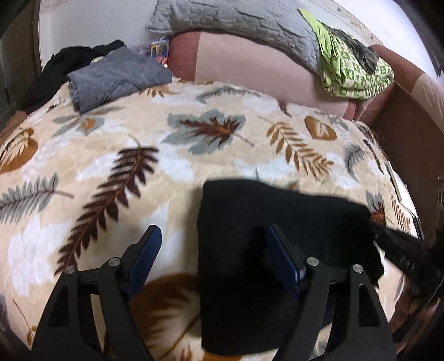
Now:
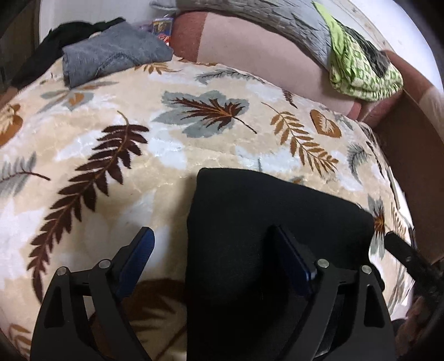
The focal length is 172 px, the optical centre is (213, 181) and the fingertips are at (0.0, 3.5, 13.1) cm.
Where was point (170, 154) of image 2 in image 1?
[179, 170]
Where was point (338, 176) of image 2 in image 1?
[334, 176]
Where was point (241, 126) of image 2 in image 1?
[239, 140]
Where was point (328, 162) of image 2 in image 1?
[323, 165]
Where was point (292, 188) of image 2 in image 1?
[286, 193]
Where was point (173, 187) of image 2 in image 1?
[184, 197]
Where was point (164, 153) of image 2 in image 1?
[173, 170]
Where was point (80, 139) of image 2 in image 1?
[98, 160]
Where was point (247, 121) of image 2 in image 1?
[244, 135]
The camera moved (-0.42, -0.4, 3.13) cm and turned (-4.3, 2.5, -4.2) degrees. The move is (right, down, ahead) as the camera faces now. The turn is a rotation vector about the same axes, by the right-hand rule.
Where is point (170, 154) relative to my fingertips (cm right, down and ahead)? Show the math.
Same point in image 1: (179, 170)
Lens distortion: small
With the camera's turn undone = (179, 170) rotated by (4.3, -2.5, 4.2) degrees = (172, 154)
Disparity in x = 172 − 170 = 2 px, too small to triangulate
Estimated depth ≈ 18.1 cm
Right of the camera ≈ -4.7 cm
Down from the camera ≈ -2.9 cm
Offset = (right, down, depth) − fingertips = (-4.7, -2.9, 18.1) − (0.0, 3.5, 13.1) = (-4.7, -6.4, 5.0) cm
Between the fingers? no
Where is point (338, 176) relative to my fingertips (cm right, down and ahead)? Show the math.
Same point in image 1: (334, 176)
Lens distortion: too large to triangulate
Estimated depth ≈ 24.7 cm
Right of the camera ≈ 22.6 cm
Down from the camera ≈ -1.0 cm
Offset = (right, down, depth) − fingertips = (22.6, -1.0, 24.7) − (0.0, 3.5, 13.1) = (22.6, -4.5, 11.6) cm
Between the fingers? no
